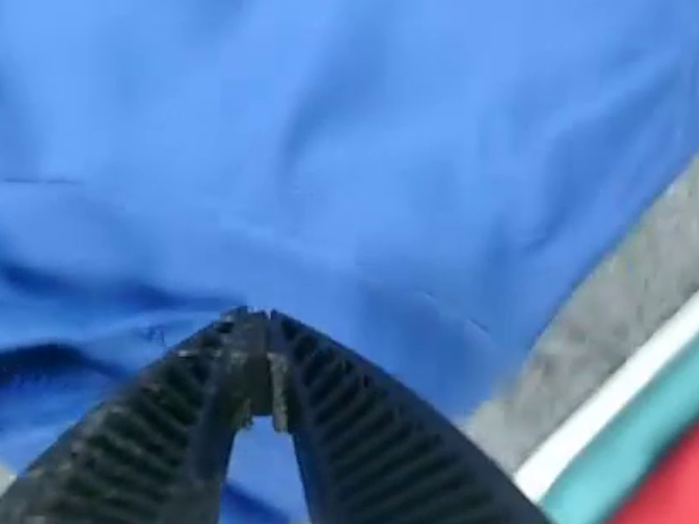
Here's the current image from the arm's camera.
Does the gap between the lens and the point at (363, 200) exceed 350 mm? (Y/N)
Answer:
N
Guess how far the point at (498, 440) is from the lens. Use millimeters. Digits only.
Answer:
197
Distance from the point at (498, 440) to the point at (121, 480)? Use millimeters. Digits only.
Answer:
124
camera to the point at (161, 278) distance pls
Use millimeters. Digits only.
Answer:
164
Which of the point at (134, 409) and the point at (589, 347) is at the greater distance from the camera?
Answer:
point at (589, 347)
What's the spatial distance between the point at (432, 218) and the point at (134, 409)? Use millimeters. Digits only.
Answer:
85
